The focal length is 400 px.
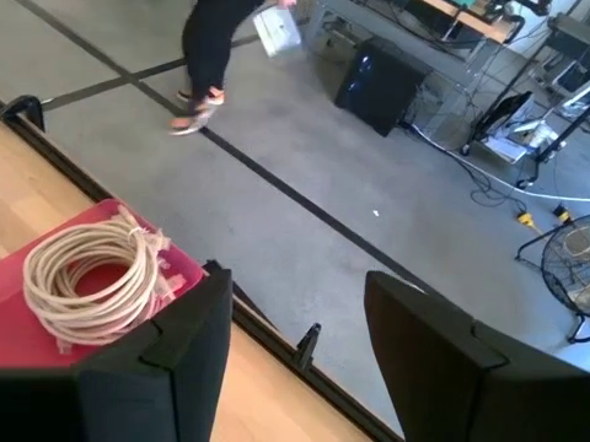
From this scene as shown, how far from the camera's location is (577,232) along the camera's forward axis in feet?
7.666

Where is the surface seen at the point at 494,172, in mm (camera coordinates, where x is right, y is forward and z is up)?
(1507, 3132, 369)

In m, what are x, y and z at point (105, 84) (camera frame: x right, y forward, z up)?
(-1.083, 2.182, 0.781)

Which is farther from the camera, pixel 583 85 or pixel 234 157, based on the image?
pixel 583 85

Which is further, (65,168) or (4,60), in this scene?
(4,60)

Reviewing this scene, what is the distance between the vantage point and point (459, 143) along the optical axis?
126.00 inches

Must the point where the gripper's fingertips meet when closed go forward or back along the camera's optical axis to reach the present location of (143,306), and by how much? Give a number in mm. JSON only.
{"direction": "forward", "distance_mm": 363}

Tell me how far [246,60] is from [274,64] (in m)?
0.229

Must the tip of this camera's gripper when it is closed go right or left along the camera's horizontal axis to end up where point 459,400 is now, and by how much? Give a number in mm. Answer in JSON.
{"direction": "right", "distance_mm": 25}

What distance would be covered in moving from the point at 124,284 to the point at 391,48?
8.912 feet

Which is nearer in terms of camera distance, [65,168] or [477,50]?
[65,168]

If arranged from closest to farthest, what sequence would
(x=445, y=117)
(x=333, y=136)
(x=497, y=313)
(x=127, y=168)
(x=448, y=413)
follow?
(x=448, y=413) → (x=127, y=168) → (x=497, y=313) → (x=333, y=136) → (x=445, y=117)

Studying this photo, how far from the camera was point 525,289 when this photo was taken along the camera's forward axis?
2357 mm

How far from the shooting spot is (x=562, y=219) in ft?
9.957

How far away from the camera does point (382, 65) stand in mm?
2699

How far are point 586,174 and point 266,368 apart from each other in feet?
13.547

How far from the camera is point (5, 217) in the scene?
0.553 m

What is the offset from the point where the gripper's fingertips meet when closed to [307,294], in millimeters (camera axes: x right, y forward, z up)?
(50, 1647, -301)

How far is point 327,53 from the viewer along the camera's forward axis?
329.1cm

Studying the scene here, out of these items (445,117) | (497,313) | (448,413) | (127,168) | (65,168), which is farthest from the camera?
(445,117)

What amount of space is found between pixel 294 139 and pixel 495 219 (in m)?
1.441

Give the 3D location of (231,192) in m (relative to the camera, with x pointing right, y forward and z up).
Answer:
(-0.321, 1.983, 0.145)

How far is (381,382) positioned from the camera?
5.289 ft

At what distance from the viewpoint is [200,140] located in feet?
7.040

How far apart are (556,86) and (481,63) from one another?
3.938 feet

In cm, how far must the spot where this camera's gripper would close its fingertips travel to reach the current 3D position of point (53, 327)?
43.7

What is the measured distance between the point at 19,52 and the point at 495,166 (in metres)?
3.322
